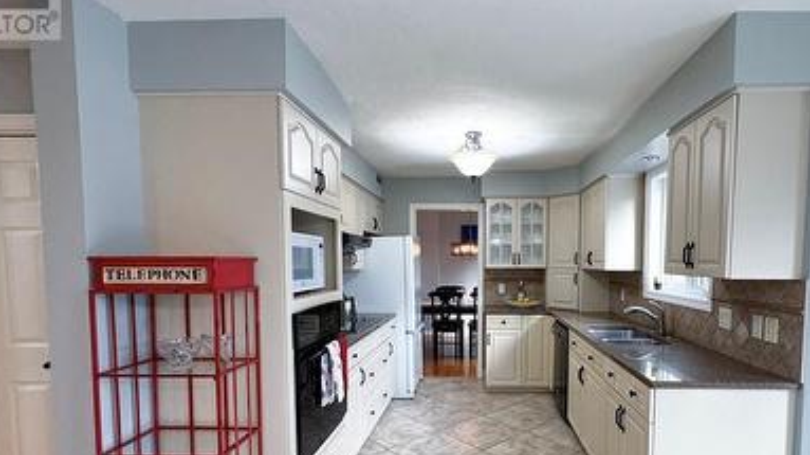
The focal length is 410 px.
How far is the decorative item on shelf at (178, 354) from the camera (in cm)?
170.0
